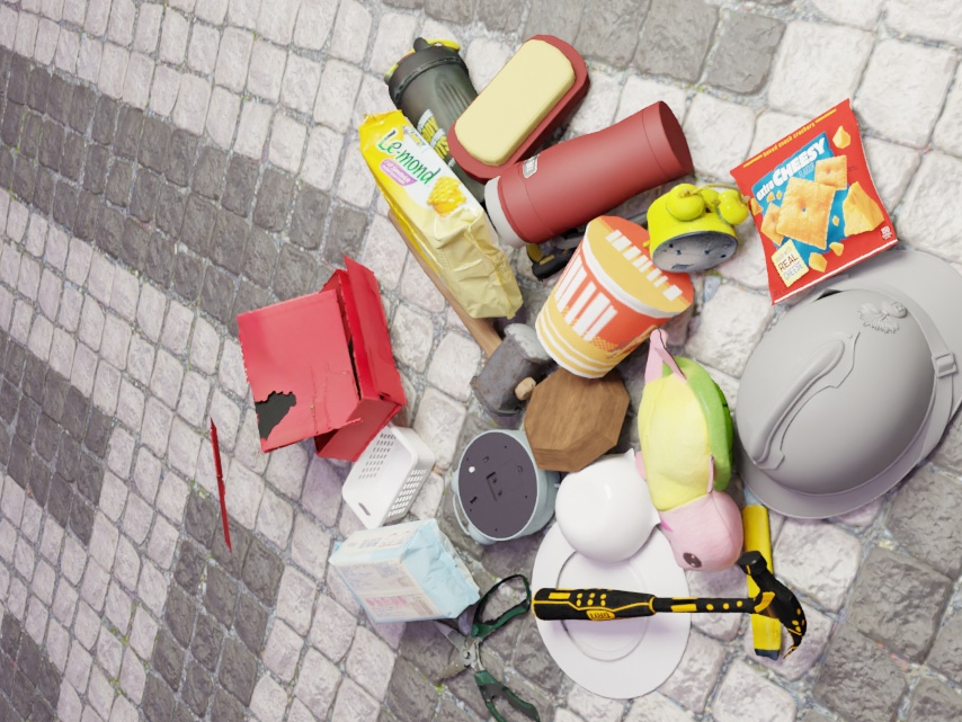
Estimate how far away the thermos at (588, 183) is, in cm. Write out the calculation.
Edges: (490, 221), (682, 131)
Real size across the line of sight ≈ 21.4 cm
Size in pixels = √((682 - 490)² + (221 - 131)²) = 212 px
Focal length ≈ 1030 px
Depth = focal length · real size / size in pixels = 1030 · 21.4 / 212 = 104.0 cm
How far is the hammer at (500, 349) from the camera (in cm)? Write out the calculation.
Edges: (391, 212), (518, 415)
Real size across the line of sight ≈ 27.9 cm
Size in pixels = √((518 - 391)² + (415 - 212)²) = 239 px
Depth = focal length · real size / size in pixels = 1030 · 27.9 / 239 = 120.2 cm
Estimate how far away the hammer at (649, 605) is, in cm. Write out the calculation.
Edges: (534, 593), (807, 625)
Real size across the line of sight ≈ 26.9 cm
Size in pixels = √((807 - 534)² + (625 - 593)²) = 275 px
Depth = focal length · real size / size in pixels = 1030 · 26.9 / 275 = 100.8 cm
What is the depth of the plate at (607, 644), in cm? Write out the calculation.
Edges: (652, 532), (652, 691)
Real size across the line of sight ≈ 16.9 cm
Size in pixels = 691 - 532 = 159 px
Depth = focal length · real size / size in pixels = 1030 · 16.9 / 159 = 109.5 cm
